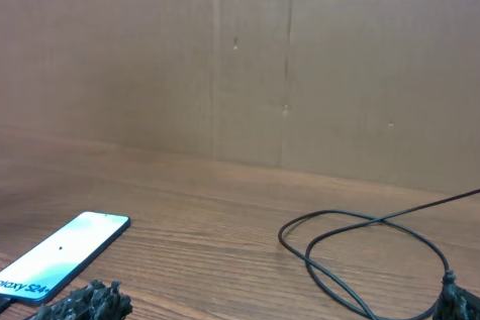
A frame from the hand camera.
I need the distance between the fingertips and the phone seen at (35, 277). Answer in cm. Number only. 36.2
